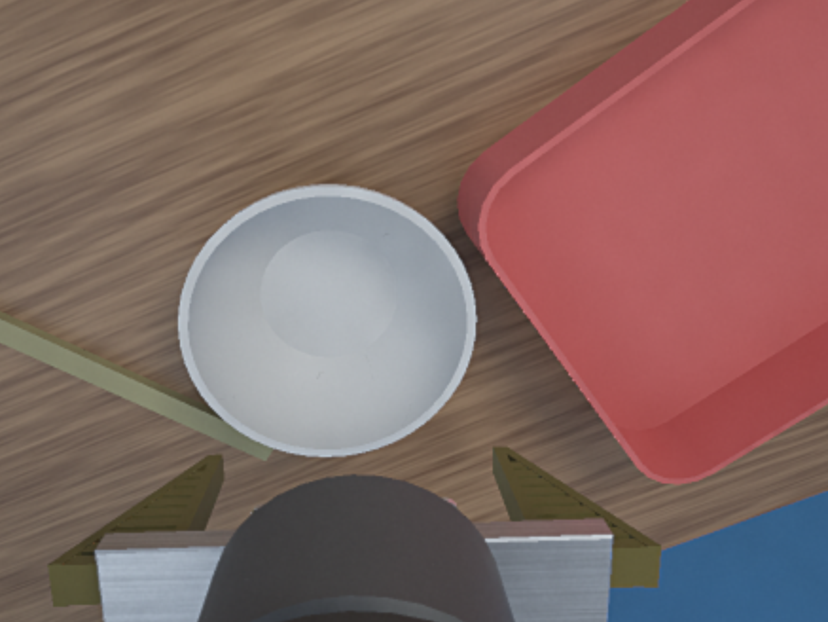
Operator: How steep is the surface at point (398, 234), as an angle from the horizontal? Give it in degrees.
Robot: 49°
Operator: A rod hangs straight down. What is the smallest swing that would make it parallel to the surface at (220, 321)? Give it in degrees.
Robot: 37°
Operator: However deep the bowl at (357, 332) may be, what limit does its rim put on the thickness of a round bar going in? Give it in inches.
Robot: 4 inches
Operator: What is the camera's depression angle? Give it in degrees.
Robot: 65°
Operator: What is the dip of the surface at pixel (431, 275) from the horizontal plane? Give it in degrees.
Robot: 52°
